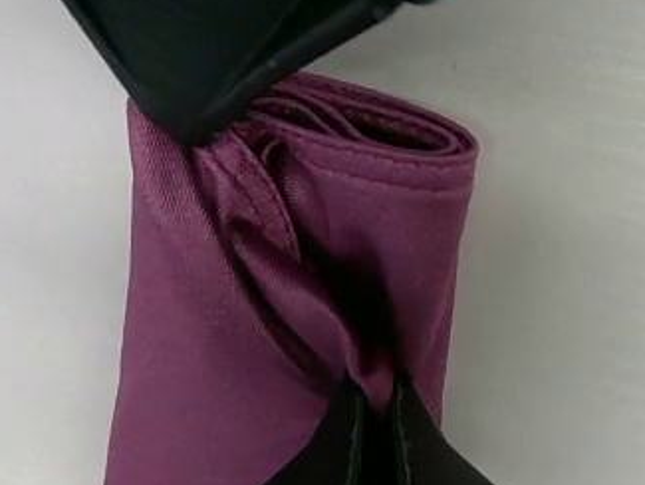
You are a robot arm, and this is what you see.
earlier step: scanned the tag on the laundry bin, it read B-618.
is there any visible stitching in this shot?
yes, there's a line of stitching near the edge.

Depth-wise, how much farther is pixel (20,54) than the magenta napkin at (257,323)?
2.7 cm

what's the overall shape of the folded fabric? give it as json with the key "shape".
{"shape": "roughly rectangular"}

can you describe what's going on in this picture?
a folded piece of purplish-pink cloth with stitched hems is on a plain, pale surface. dark gripper parts come in from the top and bottom of the view, and the ones at the bottom are pinching the fabric so it bunches into creases.

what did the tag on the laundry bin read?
the laundry bin tag read B-618.

